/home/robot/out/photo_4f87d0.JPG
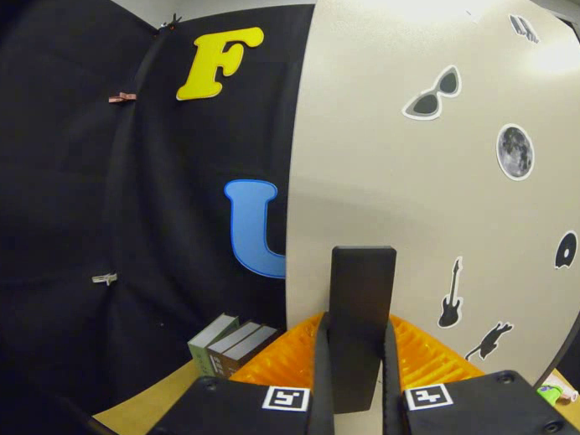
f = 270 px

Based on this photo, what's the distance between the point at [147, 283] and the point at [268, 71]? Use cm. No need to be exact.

90

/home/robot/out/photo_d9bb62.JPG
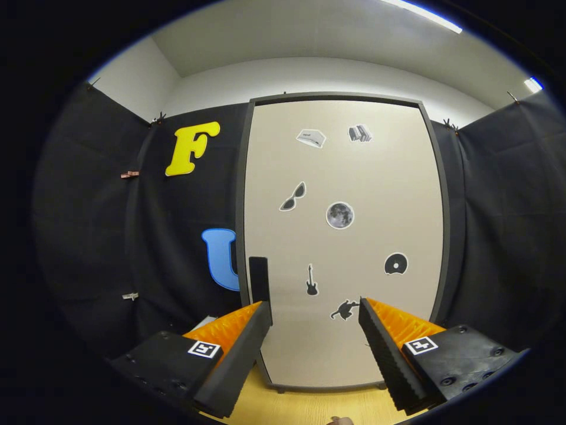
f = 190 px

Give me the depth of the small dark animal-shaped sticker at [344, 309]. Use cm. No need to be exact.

28

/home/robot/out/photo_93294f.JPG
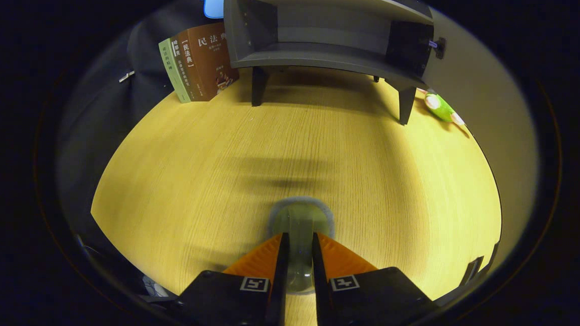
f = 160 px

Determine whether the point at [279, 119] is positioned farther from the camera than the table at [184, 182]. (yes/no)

Yes.

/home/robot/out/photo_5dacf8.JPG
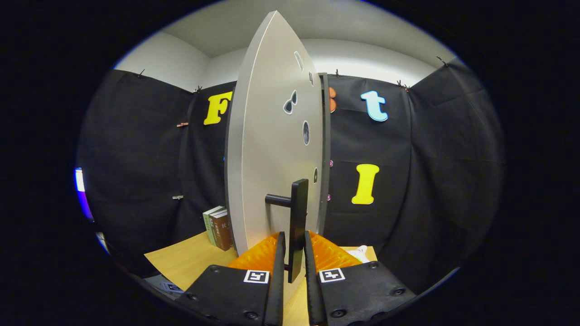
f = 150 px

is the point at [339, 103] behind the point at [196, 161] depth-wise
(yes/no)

No.

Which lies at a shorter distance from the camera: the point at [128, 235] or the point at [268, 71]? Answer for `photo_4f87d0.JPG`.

point at [268, 71]

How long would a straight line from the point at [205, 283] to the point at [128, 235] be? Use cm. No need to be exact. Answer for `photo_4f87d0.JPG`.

33

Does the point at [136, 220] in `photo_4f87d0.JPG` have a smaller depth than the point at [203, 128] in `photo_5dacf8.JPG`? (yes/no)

Yes.

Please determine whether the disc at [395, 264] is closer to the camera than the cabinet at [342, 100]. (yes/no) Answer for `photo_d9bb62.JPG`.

Yes.

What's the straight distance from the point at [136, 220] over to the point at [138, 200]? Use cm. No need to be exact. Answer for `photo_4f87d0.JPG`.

7

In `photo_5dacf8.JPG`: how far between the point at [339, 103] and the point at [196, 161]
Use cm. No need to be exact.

119

